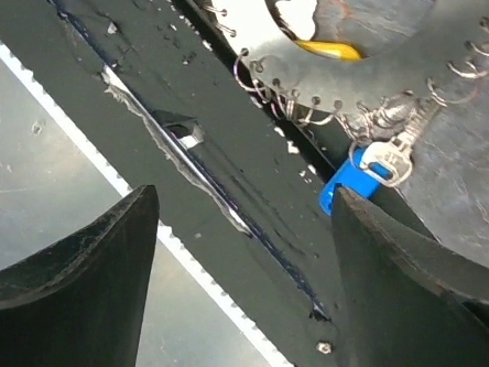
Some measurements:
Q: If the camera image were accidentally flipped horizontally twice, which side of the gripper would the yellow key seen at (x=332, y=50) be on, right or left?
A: right
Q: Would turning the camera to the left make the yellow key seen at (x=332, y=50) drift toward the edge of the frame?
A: yes
